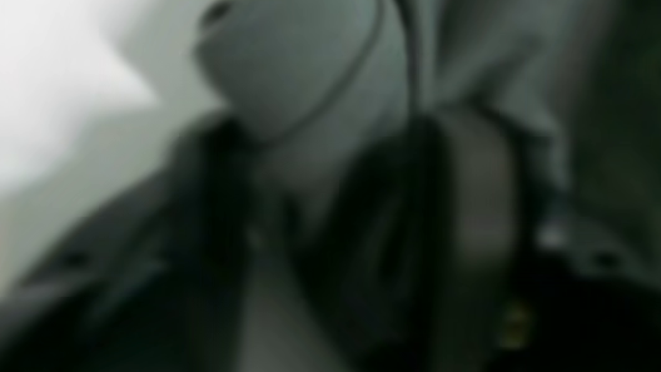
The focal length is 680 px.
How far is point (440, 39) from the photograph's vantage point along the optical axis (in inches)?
4.78

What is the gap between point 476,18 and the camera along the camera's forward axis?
0.396 ft

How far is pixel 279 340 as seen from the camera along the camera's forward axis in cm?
11.6

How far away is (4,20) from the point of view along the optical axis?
0.128 metres

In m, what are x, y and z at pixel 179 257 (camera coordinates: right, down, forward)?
(-0.019, 0.009, 0.087)

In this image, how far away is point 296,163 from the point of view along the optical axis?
0.108 meters

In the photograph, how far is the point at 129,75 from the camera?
128 millimetres

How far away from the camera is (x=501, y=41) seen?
0.393 ft

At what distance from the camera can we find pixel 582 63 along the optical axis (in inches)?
5.00

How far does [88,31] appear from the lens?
129 mm
